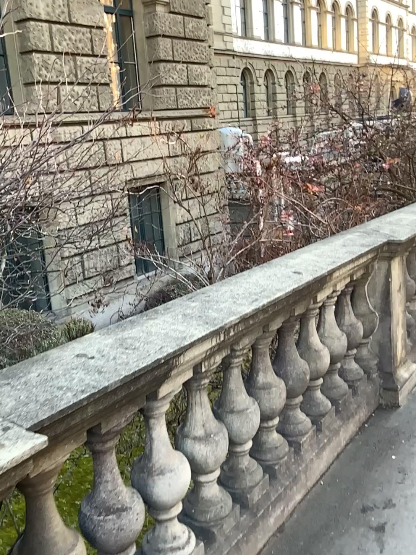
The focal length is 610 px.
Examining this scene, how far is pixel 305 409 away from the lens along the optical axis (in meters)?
2.95

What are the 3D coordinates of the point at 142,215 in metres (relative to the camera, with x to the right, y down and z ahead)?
(-0.49, -0.47, 4.53)

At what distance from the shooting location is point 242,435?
2.50 metres

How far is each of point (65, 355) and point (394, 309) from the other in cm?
256

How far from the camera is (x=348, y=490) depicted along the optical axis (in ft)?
9.54

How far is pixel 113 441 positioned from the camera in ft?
6.14

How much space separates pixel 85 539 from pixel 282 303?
3.80 feet

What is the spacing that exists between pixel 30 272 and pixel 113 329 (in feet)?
1.50

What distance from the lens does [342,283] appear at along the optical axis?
3.28 m

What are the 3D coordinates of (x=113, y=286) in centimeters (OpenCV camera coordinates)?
(-41, 4, 266)

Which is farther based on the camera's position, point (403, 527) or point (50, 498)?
point (403, 527)

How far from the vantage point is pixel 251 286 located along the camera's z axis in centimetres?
241

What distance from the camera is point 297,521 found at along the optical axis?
8.84 feet

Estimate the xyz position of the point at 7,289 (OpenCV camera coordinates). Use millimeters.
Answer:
(-730, 44, 2194)

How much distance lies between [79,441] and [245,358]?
973mm

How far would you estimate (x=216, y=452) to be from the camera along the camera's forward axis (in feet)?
7.83

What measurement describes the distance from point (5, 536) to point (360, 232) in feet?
7.69

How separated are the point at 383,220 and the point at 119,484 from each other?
7.98 ft

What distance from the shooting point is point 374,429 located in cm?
349
